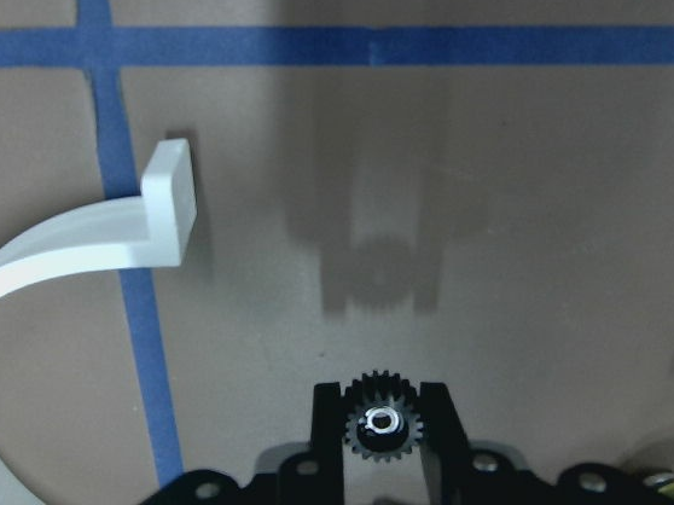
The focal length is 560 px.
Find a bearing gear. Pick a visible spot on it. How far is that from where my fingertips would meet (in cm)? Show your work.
Where the fingertips would meet: at (380, 418), depth ≈ 16.0 cm
Bearing gear: at (385, 425), depth ≈ 13.7 cm
Forward = object depth − fingertip depth = 13.7 − 16.0 = -2.3 cm
Right of the fingertips ≈ 0.0 cm
Down from the fingertips ≈ -0.6 cm
Straight-line distance = √(forward² + right² + down²) = √((-2.3)² + 0.0² + (-0.6)²) = 2.4 cm
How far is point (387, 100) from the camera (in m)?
0.151
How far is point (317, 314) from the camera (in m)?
0.179
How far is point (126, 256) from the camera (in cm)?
14.0
